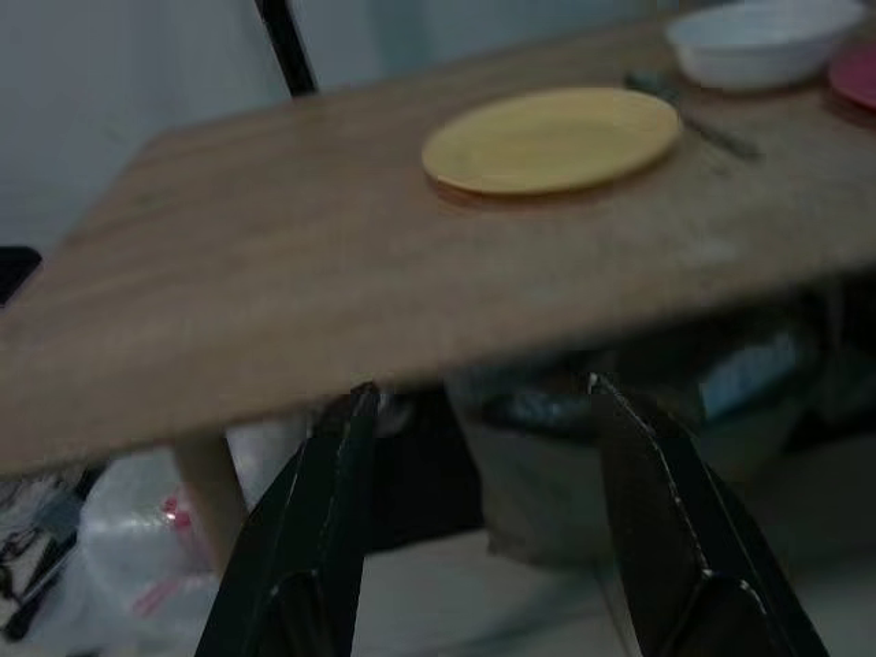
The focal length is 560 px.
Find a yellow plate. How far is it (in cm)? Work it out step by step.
Location: (597, 149)
Edges: (423, 159), (679, 123)
Span in the image = sqrt((679 - 423)^2 + (159 - 123)^2) = 259 px
Actual span ≈ 19.6 cm
Depth = focal length * actual span / span in the image = 560 * 19.6 / 259 = 42.4 cm
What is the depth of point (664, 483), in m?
0.078
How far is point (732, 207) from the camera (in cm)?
32.4
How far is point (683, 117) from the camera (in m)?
0.431
